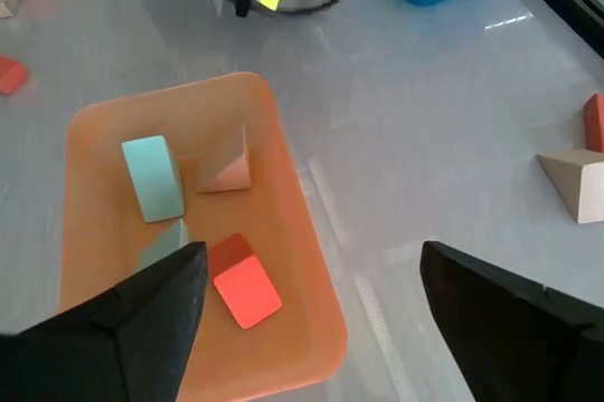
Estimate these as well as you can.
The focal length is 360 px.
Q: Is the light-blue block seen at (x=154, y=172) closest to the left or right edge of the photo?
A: Left.
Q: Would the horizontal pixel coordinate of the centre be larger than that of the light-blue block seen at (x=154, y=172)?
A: Yes.
